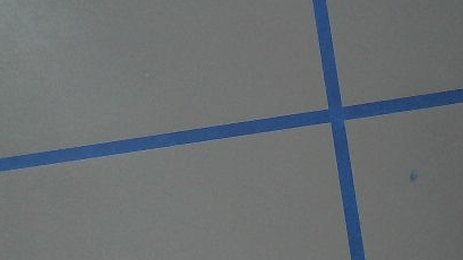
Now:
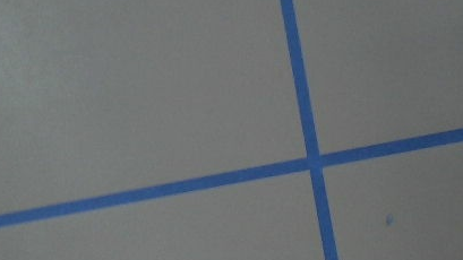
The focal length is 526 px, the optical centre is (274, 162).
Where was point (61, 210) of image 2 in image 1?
[69, 159]
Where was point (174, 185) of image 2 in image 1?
[189, 135]
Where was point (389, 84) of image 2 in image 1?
[418, 33]
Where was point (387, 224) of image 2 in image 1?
[411, 180]
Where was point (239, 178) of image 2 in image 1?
[256, 128]
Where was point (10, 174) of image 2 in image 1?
[16, 120]
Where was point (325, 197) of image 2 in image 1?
[346, 150]
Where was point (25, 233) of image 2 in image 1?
[31, 181]
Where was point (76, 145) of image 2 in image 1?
[85, 91]
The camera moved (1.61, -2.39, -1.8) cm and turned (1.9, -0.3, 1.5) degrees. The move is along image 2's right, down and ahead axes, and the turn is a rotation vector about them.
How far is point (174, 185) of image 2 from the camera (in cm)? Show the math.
Match in image 1: (189, 135)
Lens distortion: small
Corrected for the turn = (189, 135) rotated by (-1.9, 0.3, -1.5) degrees = (191, 155)
Parallax in y = 155 - 185 = -30 px
Pixels from centre = 155 - 162 = -7 px
Depth = (focal length * move down - pixels from centre * move ahead) / parallax = (526 * (-2.39) - (-7) * (-1.8)) / (-30) = (-1257.14 - 12.6) / (-30) = -1269.74 / (-30) = 42.3 cm
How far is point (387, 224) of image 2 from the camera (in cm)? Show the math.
Match in image 1: (411, 180)
Lens distortion: small
Corrected for the turn = (411, 180) rotated by (-1.9, 0.3, -1.5) degrees = (415, 194)
Parallax in y = 194 - 224 = -30 px
Pixels from centre = 194 - 162 = 32 px
Depth = (focal length * move down - pixels from centre * move ahead) / parallax = (526 * (-2.39) - 32 * (-1.8)) / (-30) = (-1257.14 - (-57.6)) / (-30) = -1199.54 / (-30) = 40.0 cm
